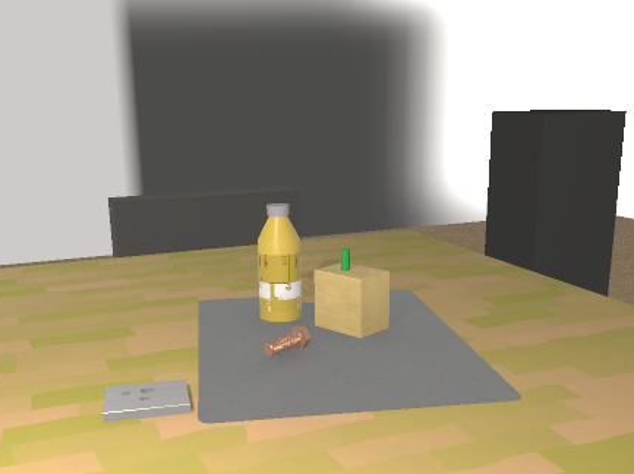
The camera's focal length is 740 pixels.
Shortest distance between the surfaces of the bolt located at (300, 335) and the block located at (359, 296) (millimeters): 65 mm
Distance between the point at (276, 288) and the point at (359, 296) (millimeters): 130 mm
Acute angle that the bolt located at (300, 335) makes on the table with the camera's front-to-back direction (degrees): 37°
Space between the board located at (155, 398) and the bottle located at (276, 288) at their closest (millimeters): 241 mm
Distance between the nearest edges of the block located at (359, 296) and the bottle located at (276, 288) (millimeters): 37 mm
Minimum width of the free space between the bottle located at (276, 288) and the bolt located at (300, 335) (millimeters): 89 mm
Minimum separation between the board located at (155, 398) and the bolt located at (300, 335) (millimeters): 114 mm
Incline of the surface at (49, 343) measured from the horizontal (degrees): 0°
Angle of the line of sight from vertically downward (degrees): 79°
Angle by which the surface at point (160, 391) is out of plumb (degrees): 89°
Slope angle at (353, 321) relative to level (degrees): 90°
